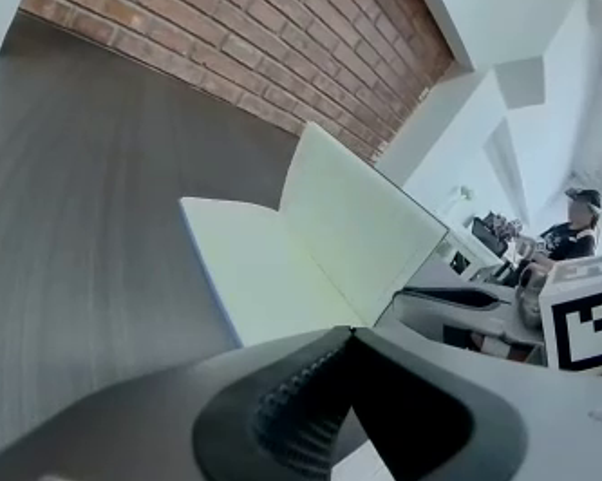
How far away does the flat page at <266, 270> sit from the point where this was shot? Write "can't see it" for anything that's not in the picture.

approximately 11.2 in

